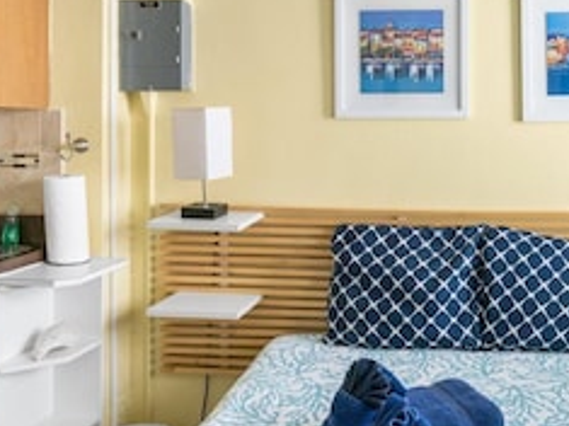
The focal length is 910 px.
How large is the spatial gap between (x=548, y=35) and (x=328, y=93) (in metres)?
0.81

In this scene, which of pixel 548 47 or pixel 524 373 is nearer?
pixel 524 373

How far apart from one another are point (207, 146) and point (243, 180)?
418 mm

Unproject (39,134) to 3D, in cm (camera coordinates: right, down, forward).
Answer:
(-80, -26, 332)

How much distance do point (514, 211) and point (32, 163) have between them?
165cm

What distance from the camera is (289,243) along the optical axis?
3319 mm

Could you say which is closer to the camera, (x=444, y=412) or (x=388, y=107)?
(x=444, y=412)

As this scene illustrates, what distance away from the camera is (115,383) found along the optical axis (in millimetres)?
3373

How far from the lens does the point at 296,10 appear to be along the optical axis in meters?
3.34

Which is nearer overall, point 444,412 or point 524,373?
point 444,412

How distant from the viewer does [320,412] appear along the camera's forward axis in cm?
223

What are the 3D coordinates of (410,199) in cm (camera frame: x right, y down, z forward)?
(45, -5, 325)

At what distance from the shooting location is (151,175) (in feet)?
11.3

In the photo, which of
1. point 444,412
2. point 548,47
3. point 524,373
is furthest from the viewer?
point 548,47

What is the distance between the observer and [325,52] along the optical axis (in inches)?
130

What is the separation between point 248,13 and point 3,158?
966 mm

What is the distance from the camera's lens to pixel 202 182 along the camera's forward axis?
3.37 m

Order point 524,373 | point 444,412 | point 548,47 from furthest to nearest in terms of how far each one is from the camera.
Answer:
point 548,47, point 524,373, point 444,412

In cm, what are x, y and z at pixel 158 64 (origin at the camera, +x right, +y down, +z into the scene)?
(-41, -50, 331)

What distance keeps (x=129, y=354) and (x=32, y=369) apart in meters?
0.49

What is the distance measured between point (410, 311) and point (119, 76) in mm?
1304

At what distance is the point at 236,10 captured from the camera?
339 cm

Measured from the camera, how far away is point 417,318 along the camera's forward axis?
287 centimetres
